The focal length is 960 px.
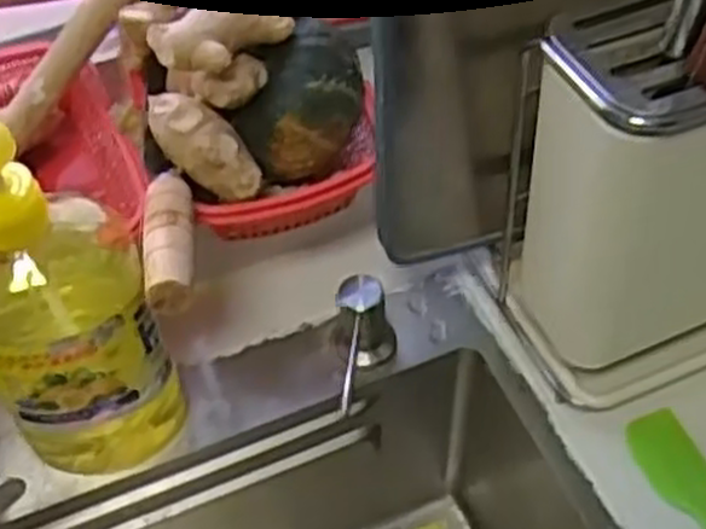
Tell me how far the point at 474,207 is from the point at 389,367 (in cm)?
12.6

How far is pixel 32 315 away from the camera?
535mm

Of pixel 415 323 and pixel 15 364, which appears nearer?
pixel 15 364

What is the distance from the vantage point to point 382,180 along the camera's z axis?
595mm

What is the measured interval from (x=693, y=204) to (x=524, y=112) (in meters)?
0.165

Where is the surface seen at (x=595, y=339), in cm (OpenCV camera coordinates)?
(14.7, 4.6, 58.6)

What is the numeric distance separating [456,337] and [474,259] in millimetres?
66

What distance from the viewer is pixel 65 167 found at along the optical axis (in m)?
0.710

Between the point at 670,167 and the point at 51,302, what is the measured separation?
0.389m

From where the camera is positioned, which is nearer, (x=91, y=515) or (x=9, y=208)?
(x=9, y=208)

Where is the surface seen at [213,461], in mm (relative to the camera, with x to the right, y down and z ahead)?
(-95, 135, 654)

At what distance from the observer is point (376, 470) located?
0.841 m

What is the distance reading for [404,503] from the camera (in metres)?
0.844

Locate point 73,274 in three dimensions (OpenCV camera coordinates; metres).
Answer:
(-0.162, 0.006, 0.554)

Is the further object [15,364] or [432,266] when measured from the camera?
[432,266]

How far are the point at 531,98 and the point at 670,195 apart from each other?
0.488 ft

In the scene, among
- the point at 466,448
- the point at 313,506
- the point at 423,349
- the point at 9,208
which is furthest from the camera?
the point at 313,506

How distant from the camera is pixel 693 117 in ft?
1.518

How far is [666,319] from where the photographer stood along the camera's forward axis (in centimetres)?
62.6

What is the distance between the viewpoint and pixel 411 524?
80.9 cm

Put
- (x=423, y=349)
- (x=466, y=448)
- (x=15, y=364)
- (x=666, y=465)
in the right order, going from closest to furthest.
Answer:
(x=15, y=364) < (x=666, y=465) < (x=423, y=349) < (x=466, y=448)

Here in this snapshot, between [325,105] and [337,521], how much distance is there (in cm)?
40.1

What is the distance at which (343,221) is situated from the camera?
2.357 feet
